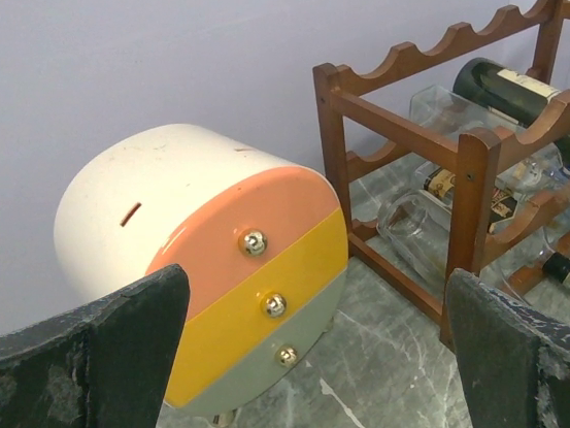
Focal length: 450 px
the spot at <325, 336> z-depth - 524 mm
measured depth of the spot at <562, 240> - 529 mm
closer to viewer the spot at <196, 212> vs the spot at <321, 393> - the spot at <196, 212>
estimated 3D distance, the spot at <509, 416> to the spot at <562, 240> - 536 mm
